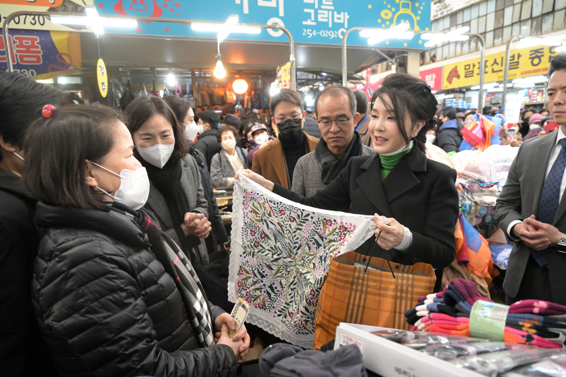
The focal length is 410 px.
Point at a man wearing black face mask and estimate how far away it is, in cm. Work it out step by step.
Position in the image: (287, 139)
Endpoints: (276, 181), (294, 91)
Span in pixels = sqrt((294 - 276)**2 + (181 - 91)**2) = 92 px
Real span ~ 41.4 cm
Distance from the camera = focal length * real span / span in pixels = 410 * 41.4 / 92 = 184.5 cm
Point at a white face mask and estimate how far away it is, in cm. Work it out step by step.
Position in the image: (131, 187)
Endpoints: (91, 161), (147, 198)
Span in pixels = sqrt((147 - 91)**2 + (198 - 161)**2) = 67 px
Real span ~ 14.9 cm
Distance from the camera = focal length * real span / span in pixels = 410 * 14.9 / 67 = 91.2 cm
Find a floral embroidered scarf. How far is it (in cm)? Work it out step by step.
Position in the image: (286, 257)
Endpoints: (279, 337), (289, 201)
Span in pixels = sqrt((289 - 279)**2 + (337 - 201)**2) = 136 px
Real span ~ 37.2 cm
Distance from the camera = focal length * real span / span in pixels = 410 * 37.2 / 136 = 112.1 cm
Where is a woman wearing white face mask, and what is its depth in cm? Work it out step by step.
Position in the image: (170, 176)
Endpoints: (144, 96), (202, 264)
Span in pixels = sqrt((202 - 144)**2 + (264 - 96)**2) = 178 px
Real span ~ 63.4 cm
Distance from the camera = focal length * real span / span in pixels = 410 * 63.4 / 178 = 146.0 cm
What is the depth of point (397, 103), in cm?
109.7
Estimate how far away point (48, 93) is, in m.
0.982
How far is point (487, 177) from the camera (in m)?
2.288
